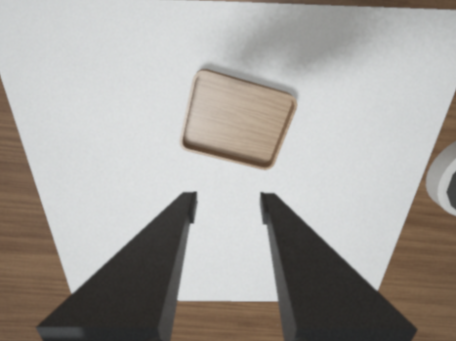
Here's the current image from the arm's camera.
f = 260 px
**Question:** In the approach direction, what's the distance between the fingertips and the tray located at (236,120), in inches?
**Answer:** 4.9 in

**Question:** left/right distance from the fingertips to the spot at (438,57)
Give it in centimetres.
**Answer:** Right by 18.0 cm

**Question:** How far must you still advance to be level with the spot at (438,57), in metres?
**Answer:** 0.131 m

